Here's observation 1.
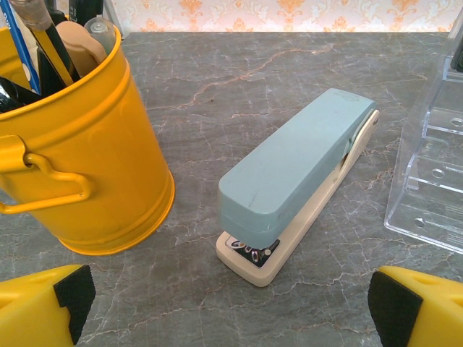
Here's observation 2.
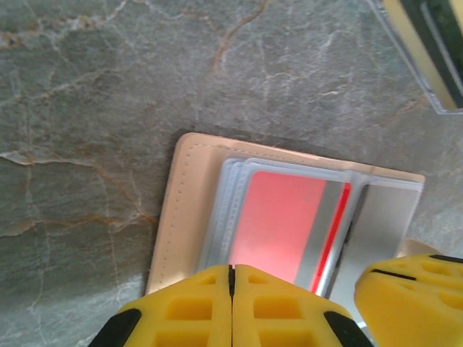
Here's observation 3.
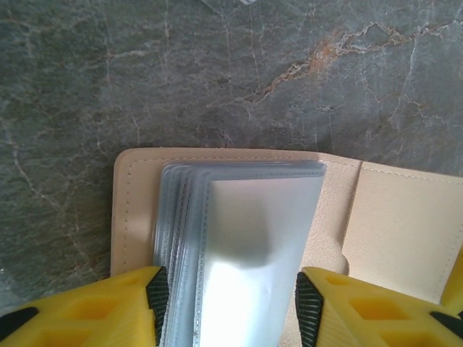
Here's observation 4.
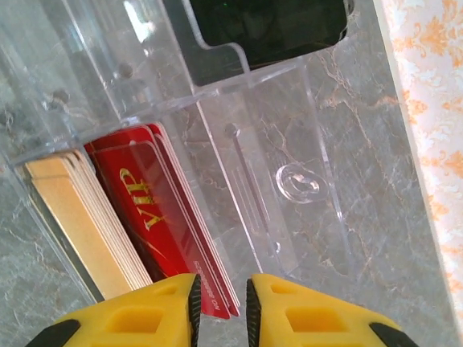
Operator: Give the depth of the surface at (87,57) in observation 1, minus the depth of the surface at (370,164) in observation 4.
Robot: -0.177 m
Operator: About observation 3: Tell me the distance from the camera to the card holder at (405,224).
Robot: 0.128 m
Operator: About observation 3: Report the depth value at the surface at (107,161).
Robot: 0.083 m
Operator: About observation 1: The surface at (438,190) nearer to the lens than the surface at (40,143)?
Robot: No
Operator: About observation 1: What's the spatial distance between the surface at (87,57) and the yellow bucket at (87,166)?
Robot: 0.048 m
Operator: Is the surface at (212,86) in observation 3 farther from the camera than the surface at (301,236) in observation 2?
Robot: No
